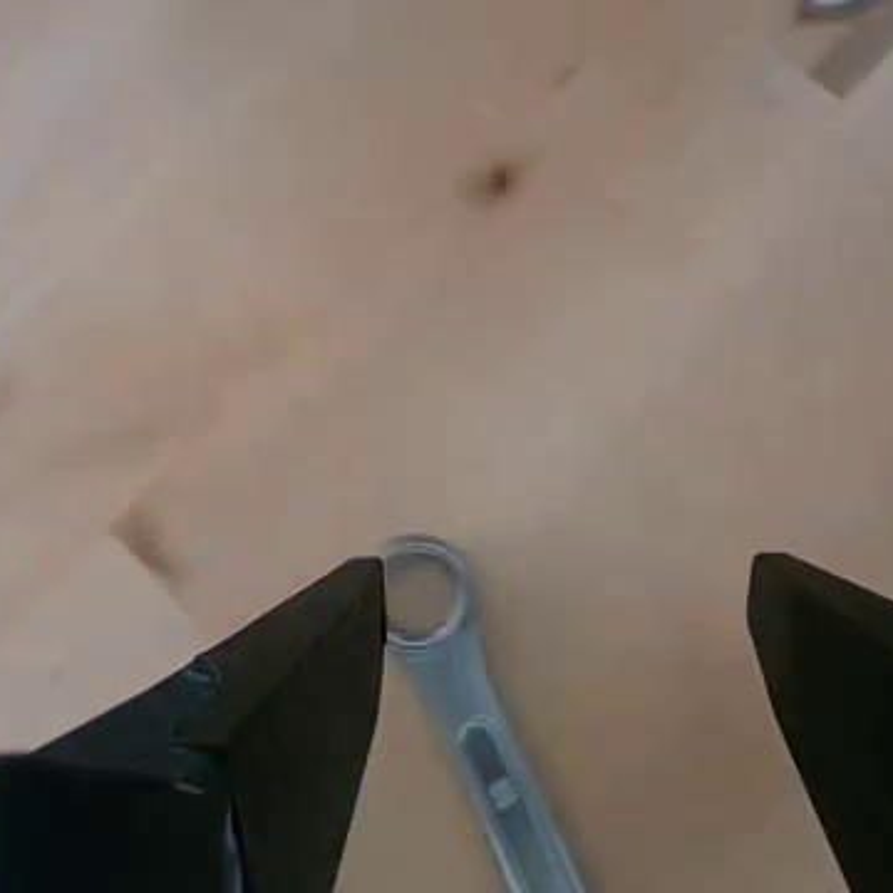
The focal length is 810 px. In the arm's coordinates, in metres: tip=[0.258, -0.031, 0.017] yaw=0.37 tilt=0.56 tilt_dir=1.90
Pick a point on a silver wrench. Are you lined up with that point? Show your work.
Silver wrench: at (465, 708)
Spot straight below the gripper: (547, 600)
Gap right in the image ≈ -0.014 m
Gap up in the image ≈ -0.018 m
Image right, in the arm's axes = (cos(yaw), sin(yaw)) = (cos(0.37), sin(0.37)) = (0.932, 0.362)
Image up, in the arm's axes = (-sin(yaw), cos(yaw)) = (-0.362, 0.932)
Move = gap right × image right + gap up × image up = -0.014 × (0.932, 0.362) + (-0.018) × (-0.362, 0.932) = (-0.007, -0.022) m
Goal = tip + move = (0.258, -0.031) + (-0.007, -0.022) = (0.251, -0.053) m
Length of the move = √((-0.007)² + (-0.022)²) = 0.023 m
Lined up (within 0.02 m)? 0.023 ≥ 0.02, so no
